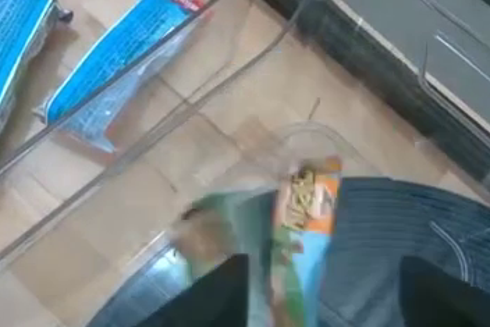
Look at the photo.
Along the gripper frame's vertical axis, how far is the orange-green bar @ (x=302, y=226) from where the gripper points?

42 mm down

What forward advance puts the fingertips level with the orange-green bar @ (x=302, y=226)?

121 mm

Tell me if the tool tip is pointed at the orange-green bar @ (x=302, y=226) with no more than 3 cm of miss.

No

